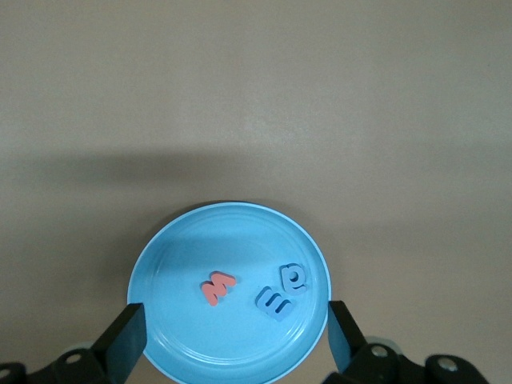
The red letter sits 15 centimetres from the gripper's fingertips.
